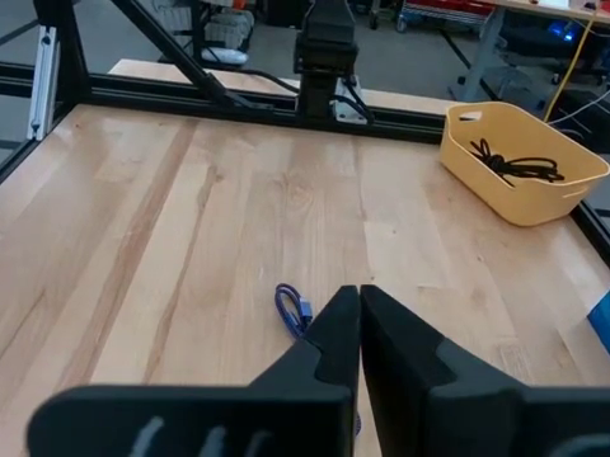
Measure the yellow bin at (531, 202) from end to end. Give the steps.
Physical size ~ 19.8 cm
Edge pixels: (446, 123), (577, 203)
Apparent size = sqrt((577 - 446)**2 + (203 - 123)**2) = 153 px
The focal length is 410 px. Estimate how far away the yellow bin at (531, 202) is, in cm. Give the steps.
Depth = focal length * physical size / apparent size = 410 * 19.8 / 153 = 53.1 cm
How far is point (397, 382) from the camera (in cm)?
7.0
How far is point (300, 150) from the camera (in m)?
0.58
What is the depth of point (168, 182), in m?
0.49
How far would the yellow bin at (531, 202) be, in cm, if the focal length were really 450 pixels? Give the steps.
Depth = focal length * physical size / apparent size = 450 * 19.8 / 153 = 58.2 cm
